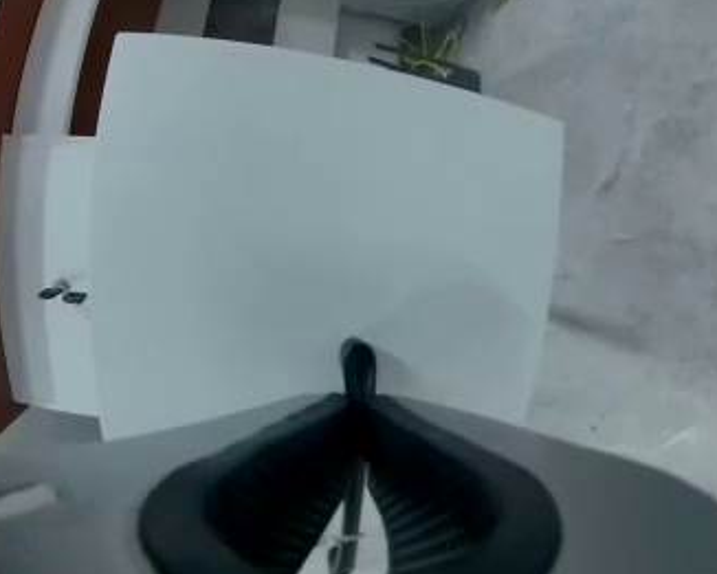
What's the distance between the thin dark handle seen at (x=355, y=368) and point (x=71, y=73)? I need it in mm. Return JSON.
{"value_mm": 440}
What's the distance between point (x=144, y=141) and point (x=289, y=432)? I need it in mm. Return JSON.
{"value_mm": 102}
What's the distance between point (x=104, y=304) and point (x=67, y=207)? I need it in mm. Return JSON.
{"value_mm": 291}
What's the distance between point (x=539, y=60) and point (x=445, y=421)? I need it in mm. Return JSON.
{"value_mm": 583}
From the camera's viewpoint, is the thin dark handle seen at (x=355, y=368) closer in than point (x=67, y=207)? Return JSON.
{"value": true}
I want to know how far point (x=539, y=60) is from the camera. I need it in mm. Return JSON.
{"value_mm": 420}
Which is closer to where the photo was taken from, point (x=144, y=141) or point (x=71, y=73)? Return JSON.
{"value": "point (x=144, y=141)"}
